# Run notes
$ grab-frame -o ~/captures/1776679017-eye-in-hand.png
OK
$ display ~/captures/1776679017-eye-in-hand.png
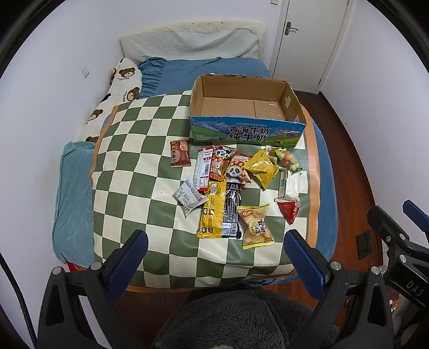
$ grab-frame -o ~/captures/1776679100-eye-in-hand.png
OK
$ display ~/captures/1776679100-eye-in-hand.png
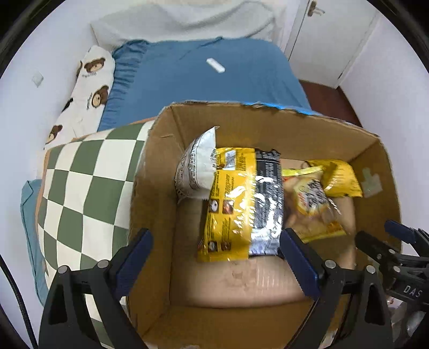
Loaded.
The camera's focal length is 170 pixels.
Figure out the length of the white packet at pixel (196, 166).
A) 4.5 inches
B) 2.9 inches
B) 2.9 inches
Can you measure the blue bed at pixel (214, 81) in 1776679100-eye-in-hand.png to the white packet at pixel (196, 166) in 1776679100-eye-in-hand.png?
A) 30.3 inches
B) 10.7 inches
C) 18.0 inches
A) 30.3 inches
